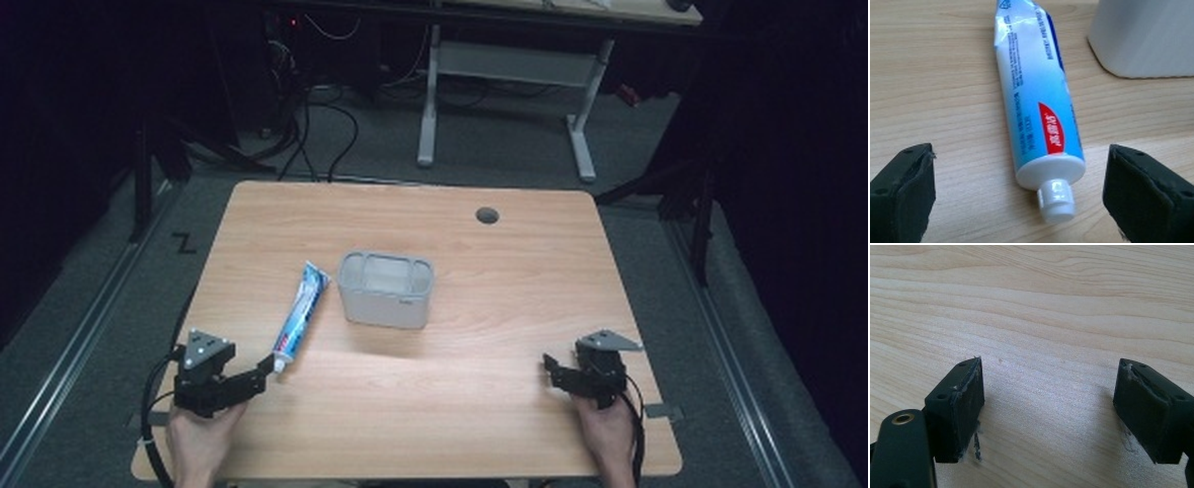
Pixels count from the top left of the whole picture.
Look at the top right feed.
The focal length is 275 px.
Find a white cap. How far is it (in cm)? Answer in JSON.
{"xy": [1056, 201], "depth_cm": 13.5}
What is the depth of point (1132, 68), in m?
0.218
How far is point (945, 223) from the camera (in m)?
0.149
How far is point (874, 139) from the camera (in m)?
0.174
